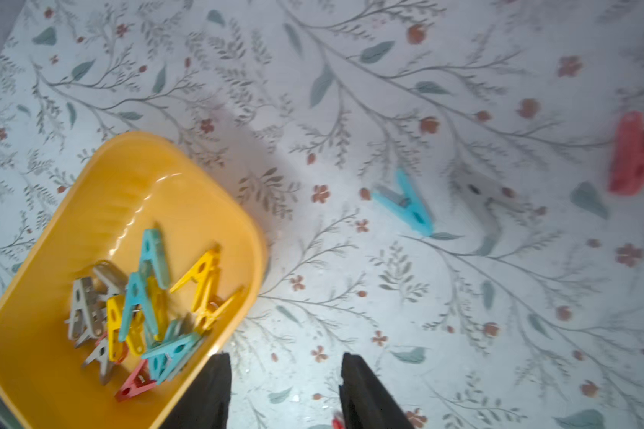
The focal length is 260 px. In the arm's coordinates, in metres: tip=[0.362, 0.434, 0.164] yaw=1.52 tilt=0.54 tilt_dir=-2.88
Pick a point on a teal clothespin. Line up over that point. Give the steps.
Teal clothespin: pixel (136, 297)
Spot straight below the gripper: (314, 293)
Error right in the image ≈ -0.159 m
Error up in the image ≈ -0.004 m
Image right, in the arm's axes = (cos(yaw), sin(yaw)) = (cos(1.52), sin(1.52)) = (0.051, 0.999)
Image up, in the arm's axes = (-sin(yaw), cos(yaw)) = (-0.999, 0.051)
Move = error right × image right + error up × image up = -0.159 × (0.051, 0.999) + (-0.004) × (-0.999, 0.051) = (-0.004, -0.159) m
New position = tip + move = (0.362, 0.434) + (-0.004, -0.159) = (0.358, 0.275) m
Length of the move = √((-0.004)² + (-0.159)²) = 0.159 m
Lined up before moving (within 0.02 m)? 0.159 ≥ 0.02, so no
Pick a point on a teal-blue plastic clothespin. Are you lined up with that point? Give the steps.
Teal-blue plastic clothespin: pixel (408, 209)
Spot straight below the gripper: (314, 293)
Error right in the image ≈ 0.078 m
Error up in the image ≈ 0.070 m
Image right, in the arm's axes = (cos(yaw), sin(yaw)) = (cos(1.52), sin(1.52)) = (0.051, 0.999)
Image up, in the arm's axes = (-sin(yaw), cos(yaw)) = (-0.999, 0.051)
Move = error right × image right + error up × image up = 0.078 × (0.051, 0.999) + 0.070 × (-0.999, 0.051) = (-0.066, 0.081) m
New position = tip + move = (0.362, 0.434) + (-0.066, 0.081) = (0.296, 0.515) m
Length of the move = √((-0.066)² + 0.081²) = 0.104 m
Lined up (within 0.02 m)? 0.104 ≥ 0.02, so no
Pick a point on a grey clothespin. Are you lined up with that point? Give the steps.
Grey clothespin: pixel (85, 320)
Spot straight below the gripper: (314, 293)
Error right in the image ≈ -0.228 m
Error up in the image ≈ -0.032 m
Image right, in the arm's axes = (cos(yaw), sin(yaw)) = (cos(1.52), sin(1.52)) = (0.051, 0.999)
Image up, in the arm's axes = (-sin(yaw), cos(yaw)) = (-0.999, 0.051)
Move = error right × image right + error up × image up = -0.228 × (0.051, 0.999) + (-0.032) × (-0.999, 0.051) = (0.020, -0.229) m
New position = tip + move = (0.362, 0.434) + (0.020, -0.229) = (0.382, 0.205) m
Length of the move = √(0.020² + (-0.229)²) = 0.230 m
Lined up (within 0.02 m)? 0.230 ≥ 0.02, so no
